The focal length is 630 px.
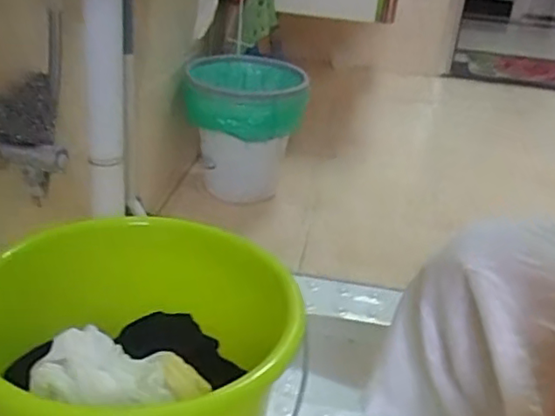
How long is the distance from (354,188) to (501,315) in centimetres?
125.2

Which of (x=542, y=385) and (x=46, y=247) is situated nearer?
(x=542, y=385)

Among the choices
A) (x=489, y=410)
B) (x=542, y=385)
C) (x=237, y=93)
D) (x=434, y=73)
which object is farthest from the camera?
(x=434, y=73)

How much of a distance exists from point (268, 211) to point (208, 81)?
300mm

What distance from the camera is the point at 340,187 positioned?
1.613 metres

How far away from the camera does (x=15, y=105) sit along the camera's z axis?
691 millimetres

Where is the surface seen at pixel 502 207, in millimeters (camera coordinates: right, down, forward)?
(639, -1, 1789)

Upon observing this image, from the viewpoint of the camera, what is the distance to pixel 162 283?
736 mm

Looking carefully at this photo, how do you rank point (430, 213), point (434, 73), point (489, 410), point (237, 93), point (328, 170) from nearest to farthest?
point (489, 410), point (237, 93), point (430, 213), point (328, 170), point (434, 73)

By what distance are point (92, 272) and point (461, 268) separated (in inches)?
16.18

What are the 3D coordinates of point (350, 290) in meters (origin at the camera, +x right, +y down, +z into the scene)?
(0.133, 0.151, 1.159)

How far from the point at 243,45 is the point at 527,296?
1.150 metres

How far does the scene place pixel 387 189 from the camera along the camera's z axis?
169.0 centimetres

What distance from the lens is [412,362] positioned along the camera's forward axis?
0.520m

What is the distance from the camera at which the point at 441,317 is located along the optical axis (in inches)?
17.96

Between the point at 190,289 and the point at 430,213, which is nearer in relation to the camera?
the point at 190,289

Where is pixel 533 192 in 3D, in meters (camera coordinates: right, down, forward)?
(0.734, -0.044, 1.809)

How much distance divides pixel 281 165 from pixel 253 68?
23.1 centimetres

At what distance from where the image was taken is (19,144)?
699 mm

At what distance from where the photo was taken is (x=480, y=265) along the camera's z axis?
435 millimetres

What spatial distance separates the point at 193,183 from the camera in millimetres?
1349

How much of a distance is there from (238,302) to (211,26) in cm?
73.9

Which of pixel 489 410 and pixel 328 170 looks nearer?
pixel 489 410
